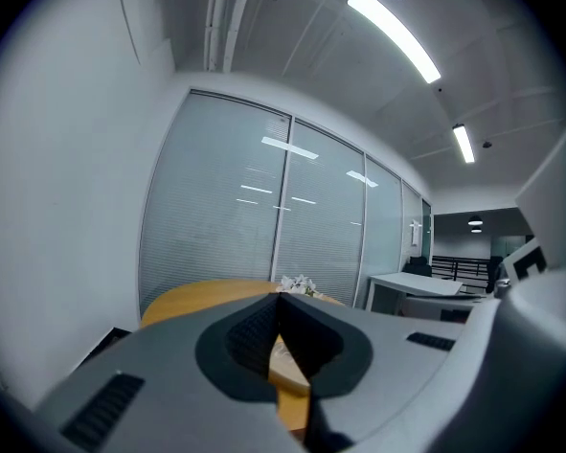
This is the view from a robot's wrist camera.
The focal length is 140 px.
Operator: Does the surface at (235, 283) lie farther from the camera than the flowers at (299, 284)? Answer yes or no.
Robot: Yes
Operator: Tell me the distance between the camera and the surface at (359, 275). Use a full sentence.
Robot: The surface at (359, 275) appears at a camera distance of 5.2 ft.
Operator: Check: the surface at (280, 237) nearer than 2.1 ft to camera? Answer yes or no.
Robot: No
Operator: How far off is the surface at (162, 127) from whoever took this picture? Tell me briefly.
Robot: The surface at (162, 127) is at a depth of 2.6 ft.
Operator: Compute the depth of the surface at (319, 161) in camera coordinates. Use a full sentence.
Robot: The picture puts the surface at (319, 161) at a depth of 4.5 ft.
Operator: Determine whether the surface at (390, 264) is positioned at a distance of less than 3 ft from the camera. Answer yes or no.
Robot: No
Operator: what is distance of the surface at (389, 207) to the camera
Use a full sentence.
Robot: The surface at (389, 207) lies at roughly 6.2 ft from the camera.
